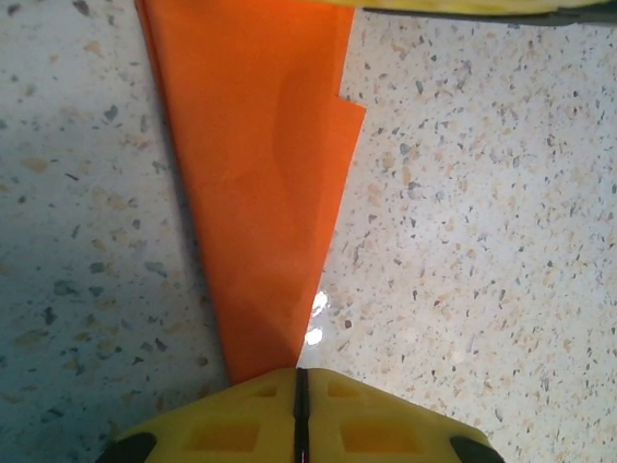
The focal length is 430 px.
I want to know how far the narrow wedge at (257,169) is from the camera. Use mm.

83 mm

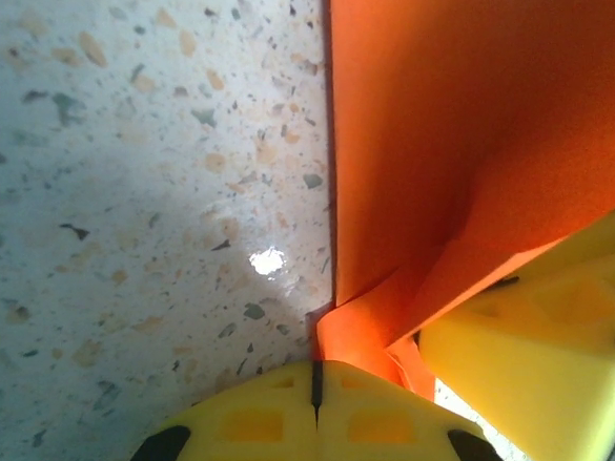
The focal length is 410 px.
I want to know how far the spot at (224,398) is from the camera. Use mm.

71 mm

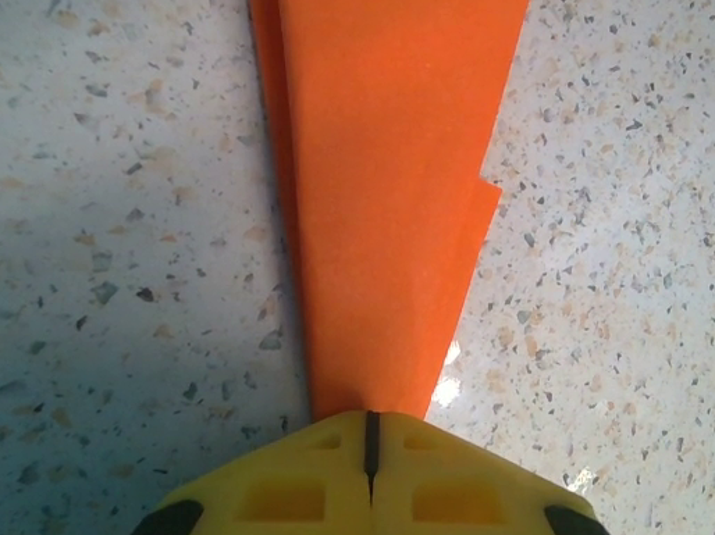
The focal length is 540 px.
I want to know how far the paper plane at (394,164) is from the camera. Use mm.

93 mm

